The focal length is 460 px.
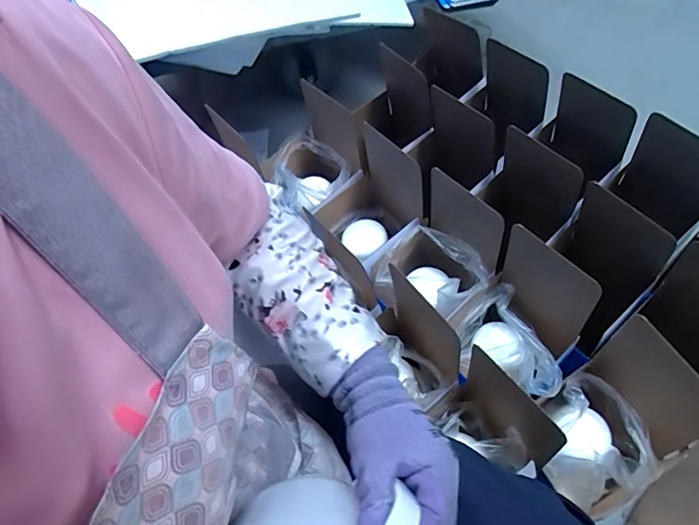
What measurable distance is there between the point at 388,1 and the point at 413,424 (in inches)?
46.86

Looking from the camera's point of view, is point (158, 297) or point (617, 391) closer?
point (158, 297)

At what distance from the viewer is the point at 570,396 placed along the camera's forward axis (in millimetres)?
532

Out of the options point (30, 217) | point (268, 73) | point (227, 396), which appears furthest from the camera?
point (268, 73)

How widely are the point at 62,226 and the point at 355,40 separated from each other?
1.393 metres

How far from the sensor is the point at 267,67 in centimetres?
121.6

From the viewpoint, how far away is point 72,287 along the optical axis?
209 mm

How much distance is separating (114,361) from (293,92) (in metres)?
1.128

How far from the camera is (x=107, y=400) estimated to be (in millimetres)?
226

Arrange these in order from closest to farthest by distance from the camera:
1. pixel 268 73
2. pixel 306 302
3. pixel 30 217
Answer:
pixel 30 217 → pixel 306 302 → pixel 268 73

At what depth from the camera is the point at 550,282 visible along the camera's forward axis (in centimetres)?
55.9

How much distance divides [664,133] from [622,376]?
353 mm

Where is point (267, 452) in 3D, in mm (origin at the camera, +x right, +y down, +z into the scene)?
(-68, 159, 389)

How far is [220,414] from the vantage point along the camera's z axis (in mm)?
272

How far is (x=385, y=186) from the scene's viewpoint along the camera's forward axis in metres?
0.774

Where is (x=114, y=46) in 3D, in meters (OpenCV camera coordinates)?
(-0.111, -0.103, 0.241)

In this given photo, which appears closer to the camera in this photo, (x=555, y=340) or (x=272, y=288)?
(x=272, y=288)

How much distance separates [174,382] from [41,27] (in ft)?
0.537

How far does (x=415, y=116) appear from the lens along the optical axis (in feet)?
3.005

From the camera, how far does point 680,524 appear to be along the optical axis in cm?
62.0

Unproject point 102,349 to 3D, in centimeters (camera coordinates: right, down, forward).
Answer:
(-11.2, 4.1, 22.5)

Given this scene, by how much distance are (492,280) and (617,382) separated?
213 millimetres
